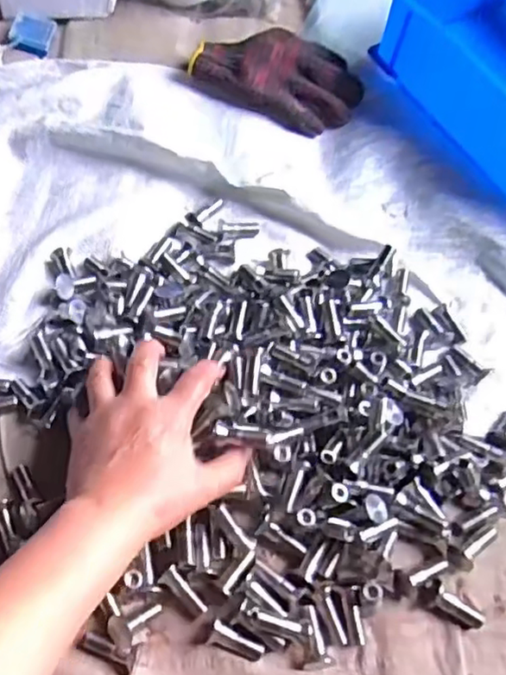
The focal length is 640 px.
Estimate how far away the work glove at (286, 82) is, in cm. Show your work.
Endpoints: (199, 43), (352, 114)
True size ≈ 16.7 cm
Apparent size = √((352 - 199)² + (114 - 43)²) = 169 px
Distance = focal length · true size / apparent size = 640 · 16.7 / 169 = 63.2 cm
